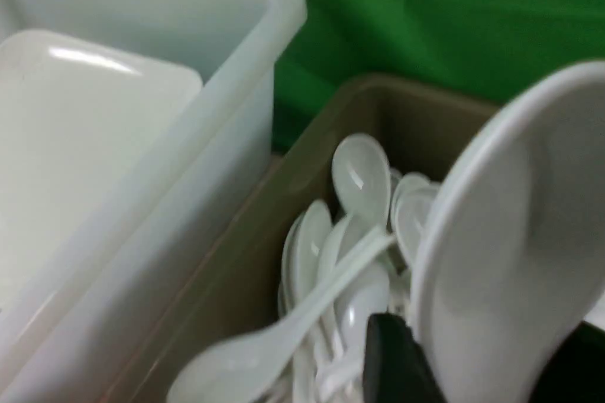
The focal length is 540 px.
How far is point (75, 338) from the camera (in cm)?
27.5
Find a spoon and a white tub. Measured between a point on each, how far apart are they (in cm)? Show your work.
Spoon: at (361, 176), depth: about 32.7 cm
White tub: at (41, 363), depth: about 25.7 cm
Difference in the image plane: about 19.0 cm
Depth difference = 32.7 - 25.7 = 7.0 cm
Straight-line distance = sqrt(difference in the image plane^2 + depth difference^2) = sqrt(19.0^2 + 7.0^2) = 20.2 cm
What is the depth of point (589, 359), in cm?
9.0
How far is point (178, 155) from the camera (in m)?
0.300
